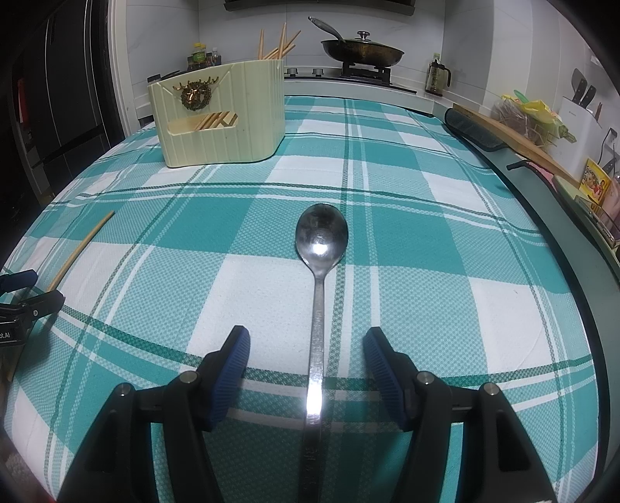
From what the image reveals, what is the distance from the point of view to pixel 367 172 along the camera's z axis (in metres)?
0.245

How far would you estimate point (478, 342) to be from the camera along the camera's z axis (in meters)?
0.115

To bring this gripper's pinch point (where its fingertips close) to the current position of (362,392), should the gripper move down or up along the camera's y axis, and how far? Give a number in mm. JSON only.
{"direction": "down", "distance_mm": 24}

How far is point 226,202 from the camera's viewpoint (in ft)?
0.666

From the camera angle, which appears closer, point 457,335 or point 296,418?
point 296,418

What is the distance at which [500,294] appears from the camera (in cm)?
13.7

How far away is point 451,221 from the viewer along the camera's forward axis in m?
0.191

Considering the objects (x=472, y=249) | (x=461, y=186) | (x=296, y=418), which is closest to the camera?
(x=296, y=418)

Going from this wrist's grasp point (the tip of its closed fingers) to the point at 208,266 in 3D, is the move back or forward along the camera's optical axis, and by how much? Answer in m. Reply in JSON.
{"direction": "forward", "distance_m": 0.024}

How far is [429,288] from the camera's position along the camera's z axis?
0.469ft

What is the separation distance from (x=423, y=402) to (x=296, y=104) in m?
0.628

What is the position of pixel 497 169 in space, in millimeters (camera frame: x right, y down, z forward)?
(330, -170, 285)

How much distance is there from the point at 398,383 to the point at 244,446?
0.074 metres

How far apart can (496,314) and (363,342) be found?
105mm

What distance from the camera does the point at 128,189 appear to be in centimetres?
23.7

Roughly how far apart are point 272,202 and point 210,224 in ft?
0.185

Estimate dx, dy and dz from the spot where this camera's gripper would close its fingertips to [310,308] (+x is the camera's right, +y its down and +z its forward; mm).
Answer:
(1, -13, 6)

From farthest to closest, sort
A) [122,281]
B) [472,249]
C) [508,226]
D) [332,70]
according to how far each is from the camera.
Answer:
[332,70] > [508,226] > [472,249] > [122,281]

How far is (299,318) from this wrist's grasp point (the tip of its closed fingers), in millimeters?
10

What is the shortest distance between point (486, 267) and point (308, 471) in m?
0.189

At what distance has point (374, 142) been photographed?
311mm

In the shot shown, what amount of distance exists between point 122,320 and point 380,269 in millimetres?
179

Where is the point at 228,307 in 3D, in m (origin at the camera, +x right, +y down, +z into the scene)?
(-0.046, 0.023, 0.134)

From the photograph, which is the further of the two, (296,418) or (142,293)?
(142,293)

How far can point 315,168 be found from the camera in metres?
0.246

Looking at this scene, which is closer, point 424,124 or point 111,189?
point 111,189

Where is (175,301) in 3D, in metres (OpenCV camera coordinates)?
(-0.083, 0.021, 0.134)
